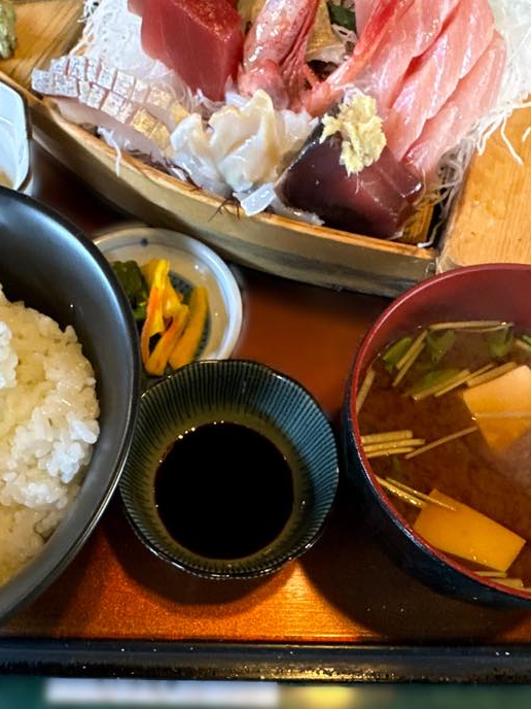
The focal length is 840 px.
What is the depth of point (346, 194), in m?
0.34
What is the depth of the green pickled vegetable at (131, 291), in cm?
37.6
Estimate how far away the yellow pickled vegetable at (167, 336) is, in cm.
36.7
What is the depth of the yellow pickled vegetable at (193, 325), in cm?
37.6
